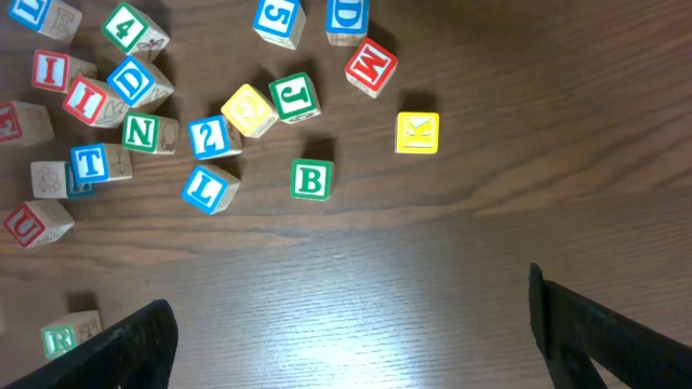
Please estimate the fingertips' distance from the block located at column 371, row 66.

Approx. 212 mm

How should I move, left or right, to get my gripper in line with the yellow cube located at column 249, row 109?

Left

Along the gripper's forward direction, how far do the fingertips have left to the yellow cube located at column 249, row 109?

Approx. 202 mm

Along the gripper frame's vertical axis, how far is the yellow cube located at column 249, row 109 from where the gripper points?

17 mm up

